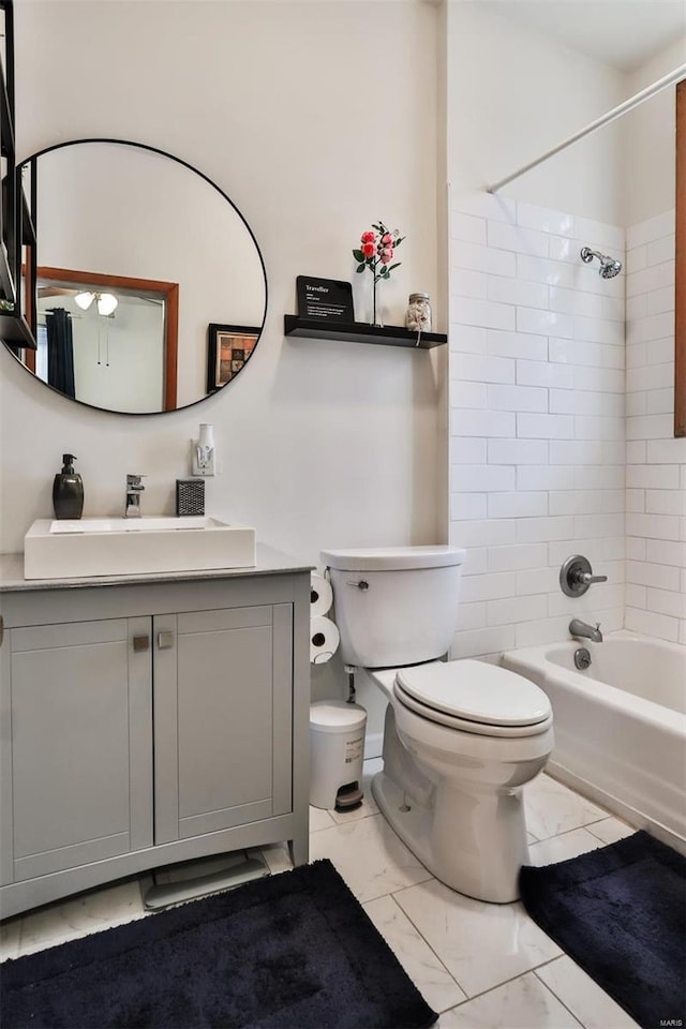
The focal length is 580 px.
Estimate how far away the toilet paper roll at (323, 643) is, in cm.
197.8
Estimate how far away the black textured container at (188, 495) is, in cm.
187.2
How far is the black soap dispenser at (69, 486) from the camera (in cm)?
169.3
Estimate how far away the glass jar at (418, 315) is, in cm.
213.3
